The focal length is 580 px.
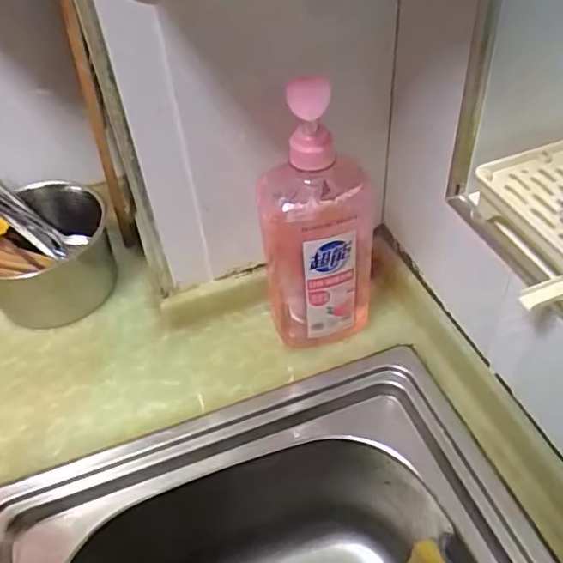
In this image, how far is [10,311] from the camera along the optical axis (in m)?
0.633

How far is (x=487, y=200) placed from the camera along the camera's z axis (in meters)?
0.442

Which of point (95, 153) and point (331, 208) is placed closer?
point (331, 208)

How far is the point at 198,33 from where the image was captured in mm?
382

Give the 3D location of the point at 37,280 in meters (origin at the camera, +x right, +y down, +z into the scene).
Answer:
(-0.257, -0.001, 0.607)

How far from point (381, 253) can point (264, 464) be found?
262mm

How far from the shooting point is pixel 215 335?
0.607m

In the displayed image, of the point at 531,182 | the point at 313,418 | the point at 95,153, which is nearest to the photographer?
the point at 531,182

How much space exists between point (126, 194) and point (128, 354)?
23.3 cm

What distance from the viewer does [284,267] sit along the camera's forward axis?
52.5cm

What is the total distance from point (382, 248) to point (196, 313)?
217 mm

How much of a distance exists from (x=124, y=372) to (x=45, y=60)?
1.127ft

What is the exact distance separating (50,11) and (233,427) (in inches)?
17.10

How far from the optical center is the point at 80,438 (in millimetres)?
530

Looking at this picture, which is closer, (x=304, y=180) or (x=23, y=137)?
(x=304, y=180)

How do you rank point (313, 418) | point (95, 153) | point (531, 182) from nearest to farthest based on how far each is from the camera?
point (531, 182) < point (313, 418) < point (95, 153)

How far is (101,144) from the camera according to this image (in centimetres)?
66.4

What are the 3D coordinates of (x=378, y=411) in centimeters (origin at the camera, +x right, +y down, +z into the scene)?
(9.3, 12.6, 55.8)

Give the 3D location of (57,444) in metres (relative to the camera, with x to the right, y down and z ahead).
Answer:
(-0.205, 0.149, 0.527)

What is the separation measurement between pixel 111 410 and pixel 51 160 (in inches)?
13.25

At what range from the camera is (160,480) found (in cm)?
51.3

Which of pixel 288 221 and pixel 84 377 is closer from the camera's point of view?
pixel 288 221

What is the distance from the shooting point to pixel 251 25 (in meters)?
0.379
